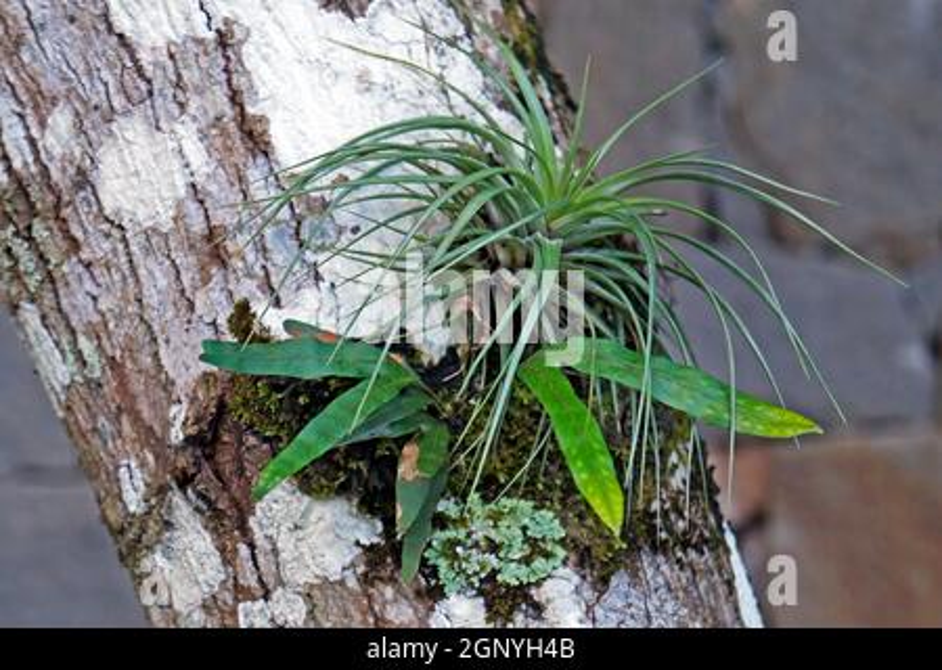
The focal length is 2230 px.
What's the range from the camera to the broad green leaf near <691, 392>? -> 90.4cm
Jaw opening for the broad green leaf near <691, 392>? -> 1.9cm
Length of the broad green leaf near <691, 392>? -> 10.5cm
